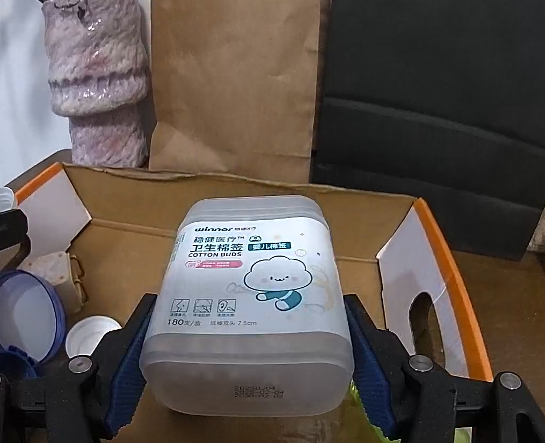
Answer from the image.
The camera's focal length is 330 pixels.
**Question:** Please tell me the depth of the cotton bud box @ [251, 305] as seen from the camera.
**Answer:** 9.3 centimetres

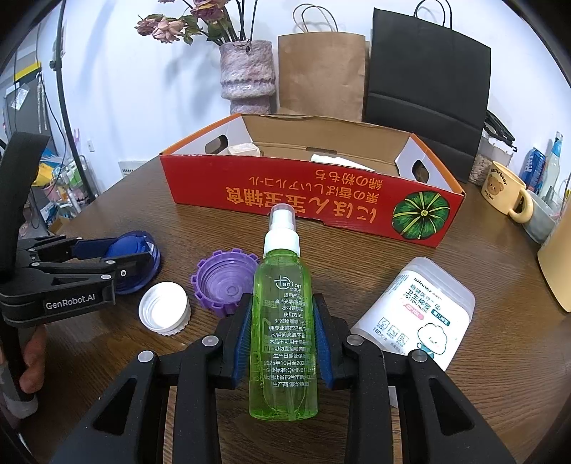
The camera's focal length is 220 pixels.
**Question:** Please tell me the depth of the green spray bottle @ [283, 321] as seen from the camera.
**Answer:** 9.3 centimetres

